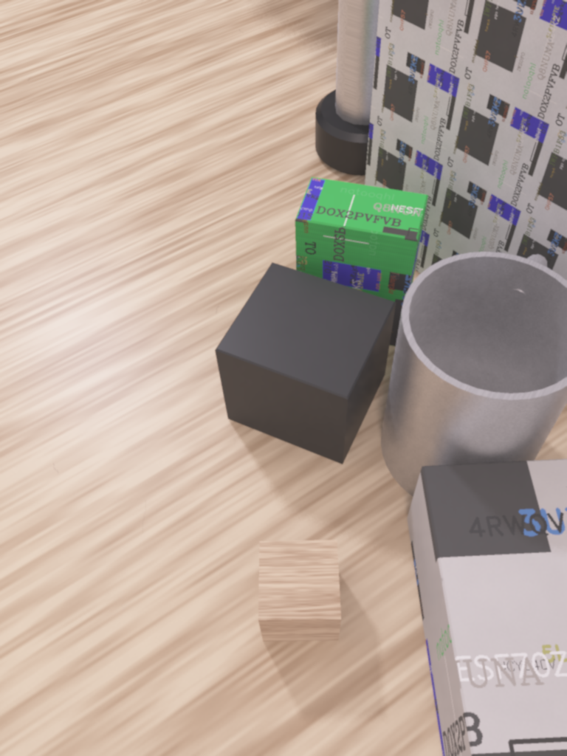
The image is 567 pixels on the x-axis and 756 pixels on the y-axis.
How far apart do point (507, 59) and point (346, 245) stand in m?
0.111

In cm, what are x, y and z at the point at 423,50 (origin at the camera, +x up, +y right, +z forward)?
(16.0, 6.8, 33.9)

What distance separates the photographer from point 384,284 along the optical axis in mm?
373

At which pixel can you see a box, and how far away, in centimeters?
[361,238], 35.0 centimeters

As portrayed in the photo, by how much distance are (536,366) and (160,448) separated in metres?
0.201

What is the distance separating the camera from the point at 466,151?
0.357 meters

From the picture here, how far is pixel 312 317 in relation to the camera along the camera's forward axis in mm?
344

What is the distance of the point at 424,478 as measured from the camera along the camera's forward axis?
0.301m

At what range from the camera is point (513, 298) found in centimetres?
32.5

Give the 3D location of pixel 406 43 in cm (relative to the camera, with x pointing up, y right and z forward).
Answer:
(16.6, 6.1, 34.5)

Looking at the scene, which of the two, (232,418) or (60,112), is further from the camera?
(60,112)

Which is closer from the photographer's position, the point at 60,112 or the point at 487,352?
the point at 487,352

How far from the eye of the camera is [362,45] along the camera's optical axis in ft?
1.422

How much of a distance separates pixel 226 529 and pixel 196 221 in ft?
0.748

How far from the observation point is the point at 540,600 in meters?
0.269

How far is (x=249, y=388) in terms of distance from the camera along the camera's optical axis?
350 millimetres

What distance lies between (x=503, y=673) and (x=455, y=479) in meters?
0.079

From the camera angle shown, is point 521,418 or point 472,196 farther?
point 472,196
